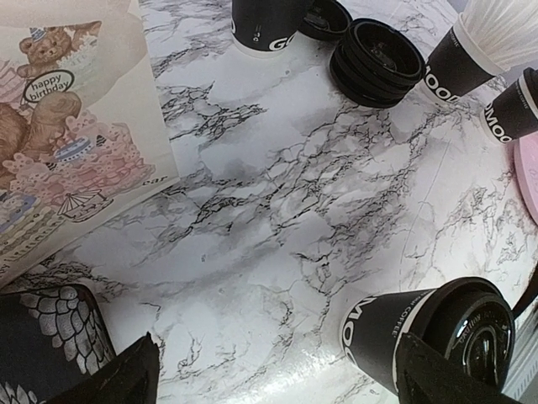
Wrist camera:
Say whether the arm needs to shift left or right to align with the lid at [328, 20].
Right.

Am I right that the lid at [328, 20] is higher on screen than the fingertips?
Yes.

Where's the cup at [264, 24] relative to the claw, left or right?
Left.

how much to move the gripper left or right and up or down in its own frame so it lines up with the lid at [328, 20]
Right by 0.067 m, up by 0.177 m.

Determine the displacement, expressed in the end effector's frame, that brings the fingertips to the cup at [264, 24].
Left by 0.011 m, up by 0.145 m, forward by 0.205 m.

